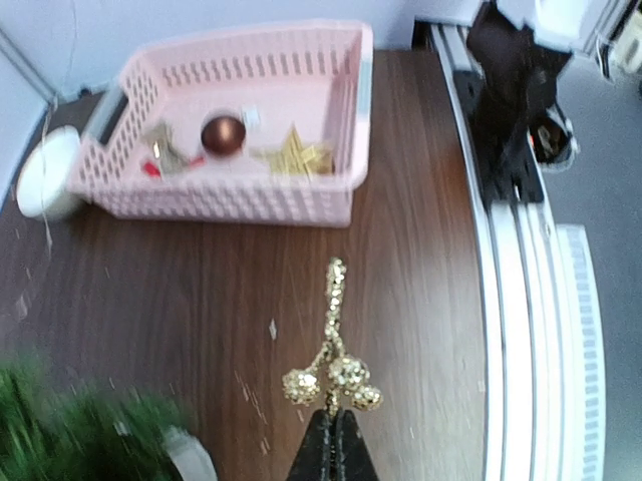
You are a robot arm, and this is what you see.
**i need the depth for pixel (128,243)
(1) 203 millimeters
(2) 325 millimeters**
2

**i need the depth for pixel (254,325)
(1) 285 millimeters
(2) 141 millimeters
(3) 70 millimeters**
1

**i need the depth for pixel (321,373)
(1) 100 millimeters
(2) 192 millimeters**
1

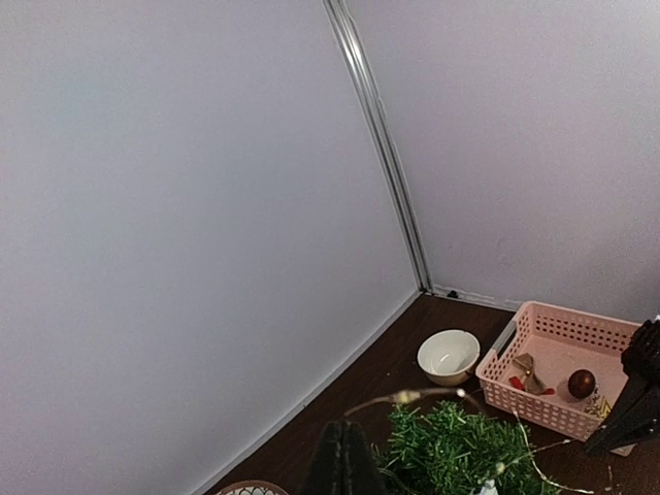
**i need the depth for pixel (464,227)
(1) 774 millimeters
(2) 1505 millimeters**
1

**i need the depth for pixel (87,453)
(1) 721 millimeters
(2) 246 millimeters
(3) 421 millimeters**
3

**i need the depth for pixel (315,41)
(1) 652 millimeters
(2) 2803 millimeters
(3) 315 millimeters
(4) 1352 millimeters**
1

